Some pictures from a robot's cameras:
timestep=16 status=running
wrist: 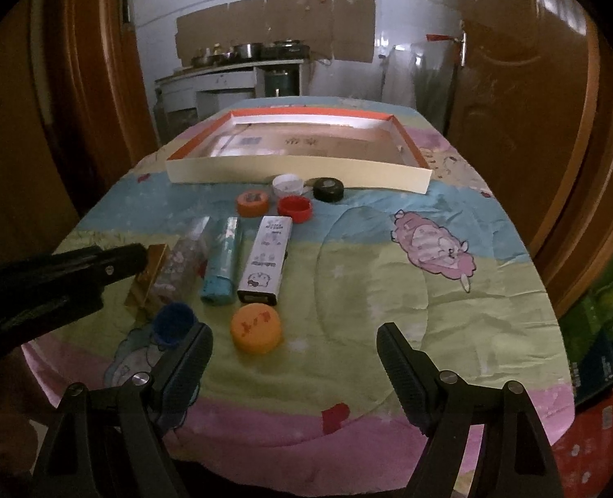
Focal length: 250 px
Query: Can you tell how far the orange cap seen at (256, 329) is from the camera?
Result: About 13.3 cm.
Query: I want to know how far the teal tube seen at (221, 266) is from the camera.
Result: About 16.8 cm.
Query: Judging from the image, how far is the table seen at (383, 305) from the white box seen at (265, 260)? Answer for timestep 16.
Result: About 8.4 cm.
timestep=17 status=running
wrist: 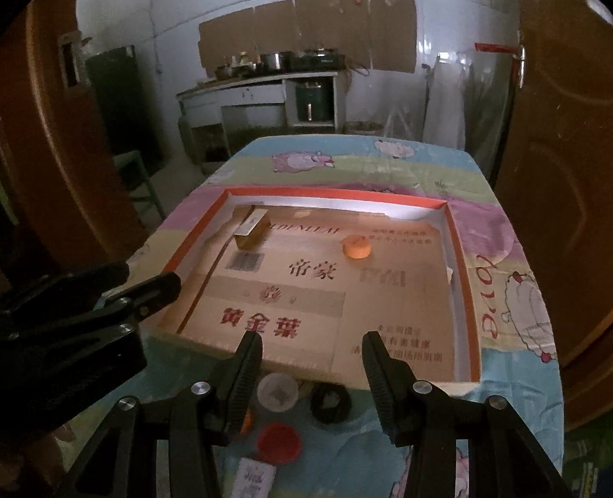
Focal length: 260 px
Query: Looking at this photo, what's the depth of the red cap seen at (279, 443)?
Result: About 14.2 cm.
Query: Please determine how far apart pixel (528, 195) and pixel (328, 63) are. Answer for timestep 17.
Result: About 128.6 cm.
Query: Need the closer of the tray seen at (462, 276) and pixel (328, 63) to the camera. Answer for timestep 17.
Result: The tray seen at (462, 276).
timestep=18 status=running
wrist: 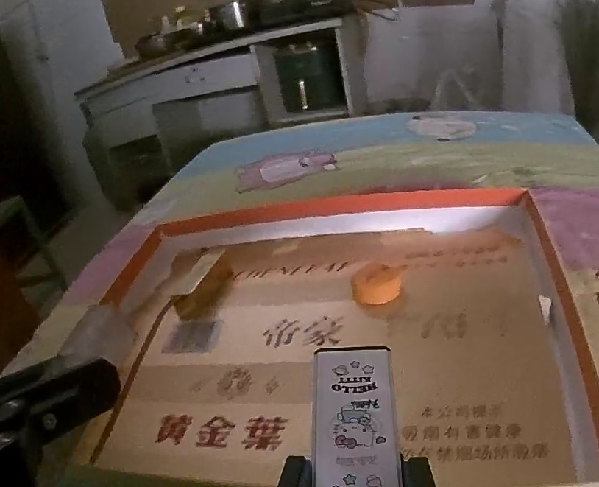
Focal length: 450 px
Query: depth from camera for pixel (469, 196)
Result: About 31.2 cm.
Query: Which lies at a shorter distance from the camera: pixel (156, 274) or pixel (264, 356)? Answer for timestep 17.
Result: Pixel (264, 356).
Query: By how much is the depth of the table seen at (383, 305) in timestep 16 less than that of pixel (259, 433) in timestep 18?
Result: 5.7 cm.
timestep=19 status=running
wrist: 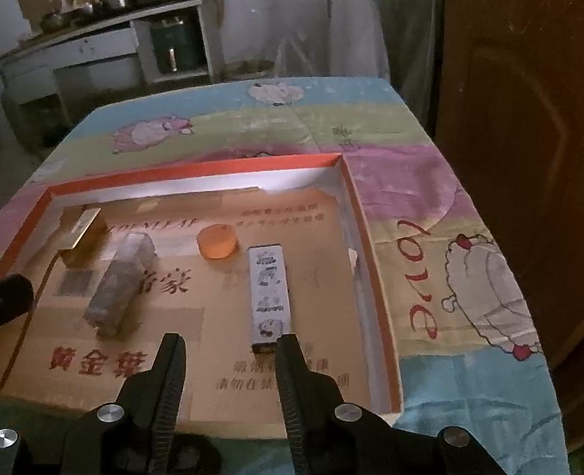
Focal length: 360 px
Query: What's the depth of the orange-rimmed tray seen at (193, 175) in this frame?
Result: About 32.1 cm.
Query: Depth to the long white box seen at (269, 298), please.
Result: About 22.6 cm.
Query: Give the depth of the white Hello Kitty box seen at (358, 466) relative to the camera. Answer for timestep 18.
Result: About 10.9 cm.
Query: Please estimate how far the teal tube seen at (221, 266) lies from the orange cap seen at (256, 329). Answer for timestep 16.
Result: About 5.7 cm.
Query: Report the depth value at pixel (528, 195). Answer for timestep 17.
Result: About 60.7 cm.
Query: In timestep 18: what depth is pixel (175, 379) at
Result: About 26.1 cm.
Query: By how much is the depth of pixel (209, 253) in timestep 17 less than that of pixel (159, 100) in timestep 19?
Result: 25.5 cm.
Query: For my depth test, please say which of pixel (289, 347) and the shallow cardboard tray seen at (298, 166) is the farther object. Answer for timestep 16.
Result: The shallow cardboard tray seen at (298, 166).
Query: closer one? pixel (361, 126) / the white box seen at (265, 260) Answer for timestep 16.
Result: The white box seen at (265, 260).
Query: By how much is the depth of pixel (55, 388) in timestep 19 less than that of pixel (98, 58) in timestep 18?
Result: 209.7 cm.
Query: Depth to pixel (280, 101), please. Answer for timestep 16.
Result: About 61.2 cm.
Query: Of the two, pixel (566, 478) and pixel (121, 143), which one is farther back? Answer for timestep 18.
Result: Pixel (121, 143).
